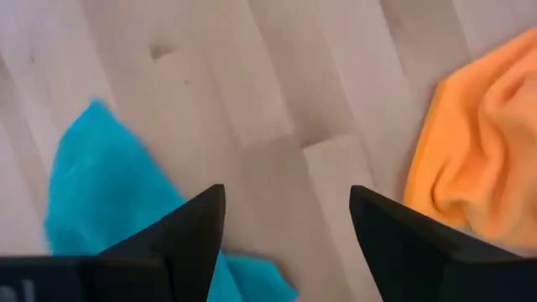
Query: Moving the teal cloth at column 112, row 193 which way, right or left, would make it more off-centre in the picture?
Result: left
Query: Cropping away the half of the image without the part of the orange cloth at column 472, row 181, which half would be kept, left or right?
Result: right
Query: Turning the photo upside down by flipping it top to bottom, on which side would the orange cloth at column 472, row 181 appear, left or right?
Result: right
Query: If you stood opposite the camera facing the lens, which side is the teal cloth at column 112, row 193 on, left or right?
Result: right
